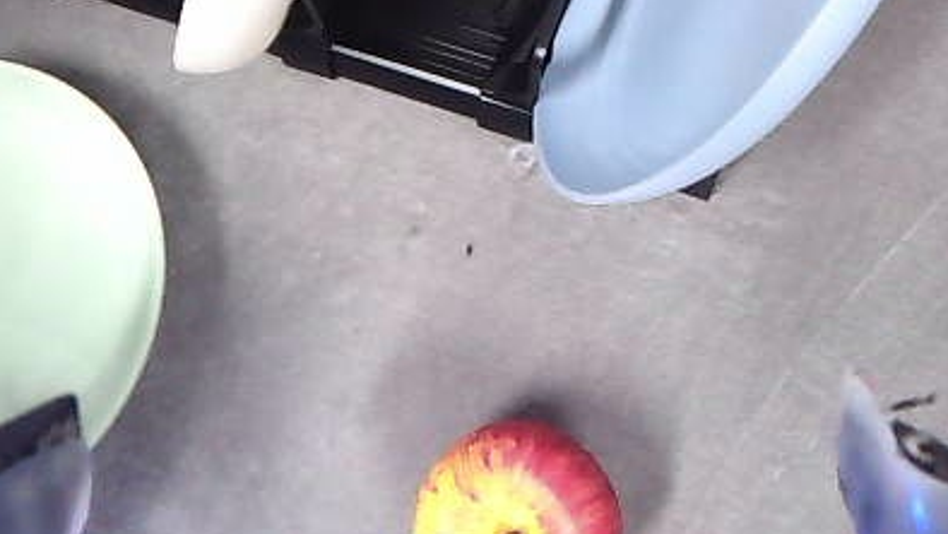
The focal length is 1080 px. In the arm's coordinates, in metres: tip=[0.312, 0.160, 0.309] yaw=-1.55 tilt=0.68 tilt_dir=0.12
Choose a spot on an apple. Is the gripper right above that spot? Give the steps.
Apple: at (516, 532)
Spot straight below the gripper: (519, 507)
Gap right in the picture ≈ -0.001 m
Gap up in the picture ≈ -0.008 m
Picture right, in the arm's axes = (cos(yaw), sin(yaw)) = (cos(-1.55), sin(-1.55)) = (0.021, -1.000)
Picture up, in the arm's axes = (-sin(yaw), cos(yaw)) = (1.000, 0.021)
Move = gap right * picture right + gap up * picture up = -0.001 * (0.021, -1.000) + (-0.008) * (1.000, 0.021) = (-0.008, 0.001) m
New position = tip + move = (0.312, 0.160) + (-0.008, 0.001) = (0.304, 0.161) m
Distance to move = sqrt((-0.008)^2 + 0.001^2) = 0.008 m
Lined up (within 0.02 m)? 0.008 < 0.02, so yes
